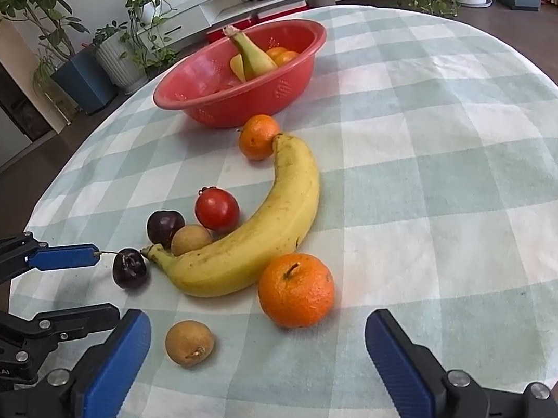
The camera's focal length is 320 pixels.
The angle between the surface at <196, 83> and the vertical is 26°.
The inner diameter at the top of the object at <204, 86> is 18 centimetres.
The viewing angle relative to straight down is 45°.
